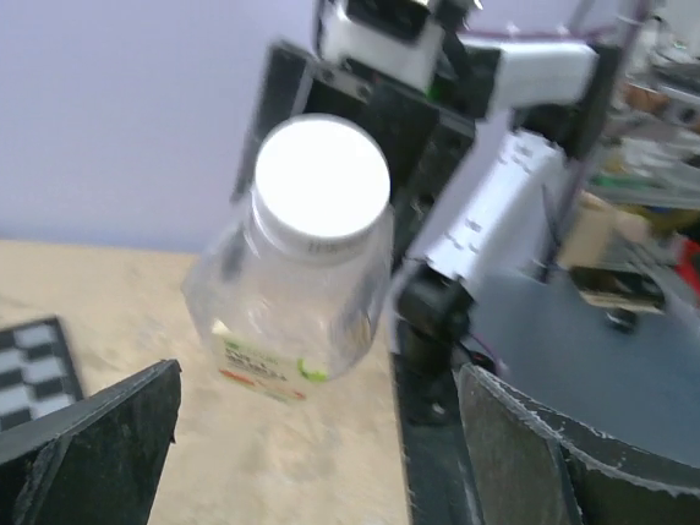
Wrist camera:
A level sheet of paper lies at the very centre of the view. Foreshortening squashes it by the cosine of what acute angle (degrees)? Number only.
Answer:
59
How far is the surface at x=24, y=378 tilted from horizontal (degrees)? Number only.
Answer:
1
